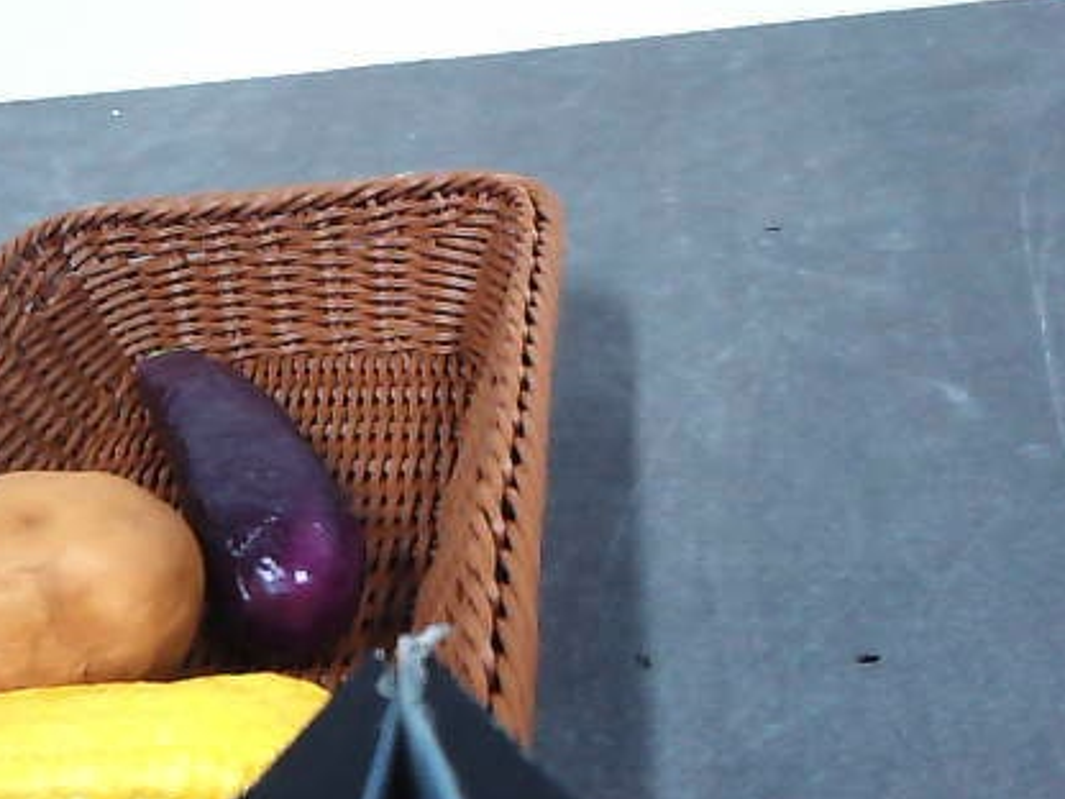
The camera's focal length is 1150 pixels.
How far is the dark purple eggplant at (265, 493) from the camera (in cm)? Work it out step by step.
Actual span ≈ 3.6 cm
Edges: (190, 517), (329, 473)
Span in pixels = √((329 − 190)² + (517 − 473)²) = 146 px
Depth = focal length × actual span / span in pixels = 1150 × 3.6 / 146 = 28.4 cm
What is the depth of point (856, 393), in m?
0.369
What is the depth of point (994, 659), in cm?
27.4
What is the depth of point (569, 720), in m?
0.278
